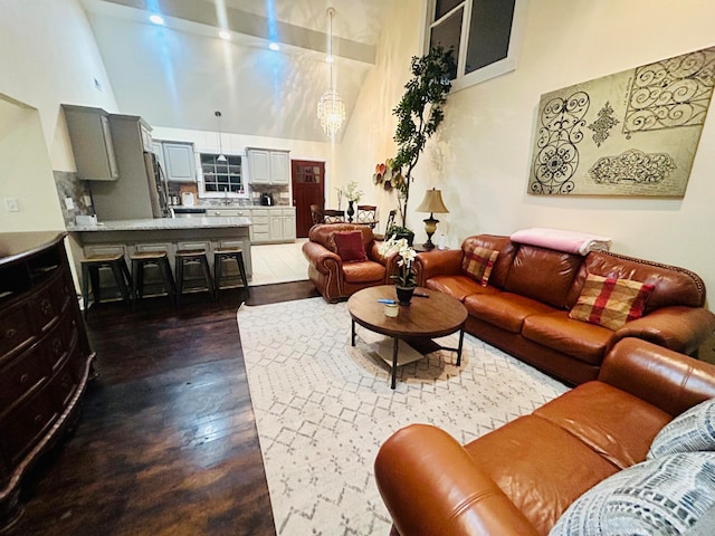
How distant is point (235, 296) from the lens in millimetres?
3842

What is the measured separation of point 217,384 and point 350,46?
5897 mm

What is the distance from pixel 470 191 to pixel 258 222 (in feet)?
16.1

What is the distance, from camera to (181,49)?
5031 millimetres

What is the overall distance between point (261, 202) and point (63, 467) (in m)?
6.48

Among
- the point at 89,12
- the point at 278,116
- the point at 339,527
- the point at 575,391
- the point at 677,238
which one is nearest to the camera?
the point at 339,527

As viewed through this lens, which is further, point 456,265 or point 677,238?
point 456,265

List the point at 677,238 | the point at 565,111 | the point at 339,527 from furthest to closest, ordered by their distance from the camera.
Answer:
the point at 565,111 → the point at 677,238 → the point at 339,527

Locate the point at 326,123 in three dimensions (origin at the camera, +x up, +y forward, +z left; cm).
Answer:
(270, 552, 57)

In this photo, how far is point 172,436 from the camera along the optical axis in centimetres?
170

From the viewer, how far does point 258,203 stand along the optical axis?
741 cm

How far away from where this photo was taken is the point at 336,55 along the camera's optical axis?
5320 mm

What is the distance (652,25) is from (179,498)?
4.24 metres

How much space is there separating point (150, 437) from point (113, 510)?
413 mm

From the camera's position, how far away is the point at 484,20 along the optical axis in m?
3.48

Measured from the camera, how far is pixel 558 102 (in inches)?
110

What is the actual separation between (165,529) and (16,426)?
0.81m

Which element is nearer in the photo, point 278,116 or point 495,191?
point 495,191

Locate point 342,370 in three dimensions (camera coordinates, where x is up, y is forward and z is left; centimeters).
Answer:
(-80, 232, 12)

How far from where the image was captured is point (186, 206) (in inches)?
261

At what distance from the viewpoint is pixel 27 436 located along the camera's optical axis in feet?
4.44

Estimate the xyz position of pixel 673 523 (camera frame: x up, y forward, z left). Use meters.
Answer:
(-0.40, 0.46, -0.50)

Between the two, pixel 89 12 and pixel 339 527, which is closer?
pixel 339 527
